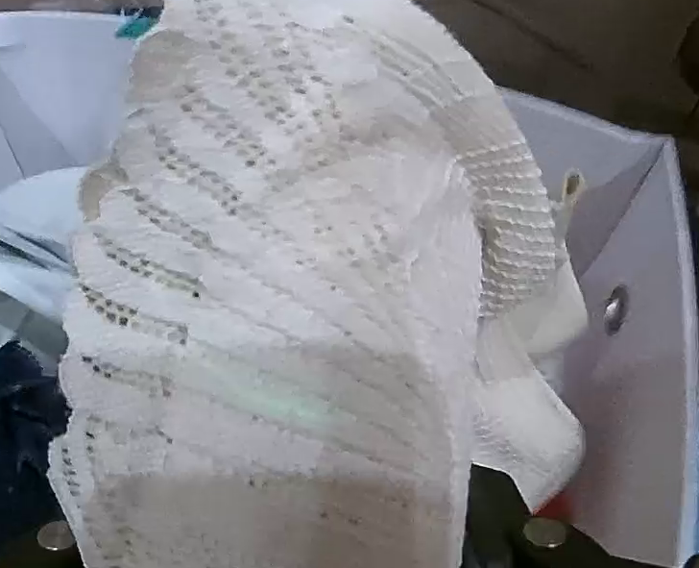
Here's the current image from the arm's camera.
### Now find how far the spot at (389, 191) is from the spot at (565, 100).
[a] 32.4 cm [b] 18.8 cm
[a] 32.4 cm

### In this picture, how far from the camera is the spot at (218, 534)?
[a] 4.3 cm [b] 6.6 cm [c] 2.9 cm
[b] 6.6 cm

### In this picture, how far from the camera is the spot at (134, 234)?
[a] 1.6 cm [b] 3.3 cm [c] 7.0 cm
[c] 7.0 cm

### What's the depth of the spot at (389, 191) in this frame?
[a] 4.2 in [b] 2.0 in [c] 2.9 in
[c] 2.9 in

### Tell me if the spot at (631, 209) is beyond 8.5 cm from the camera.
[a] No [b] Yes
[b] Yes

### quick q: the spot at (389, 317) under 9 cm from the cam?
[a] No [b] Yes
[b] Yes

